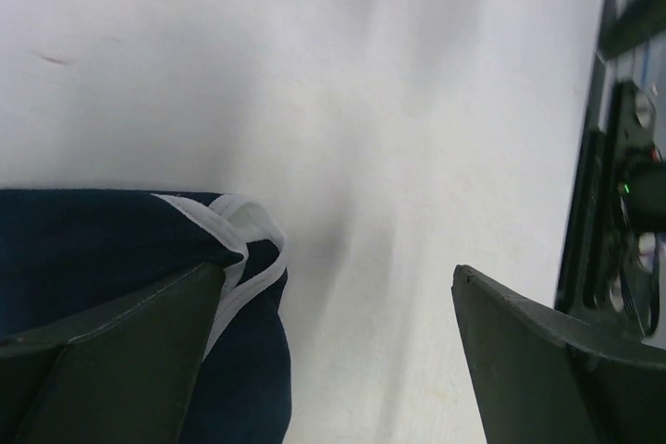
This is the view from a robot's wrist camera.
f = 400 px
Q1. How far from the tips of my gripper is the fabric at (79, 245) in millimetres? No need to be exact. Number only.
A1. 84

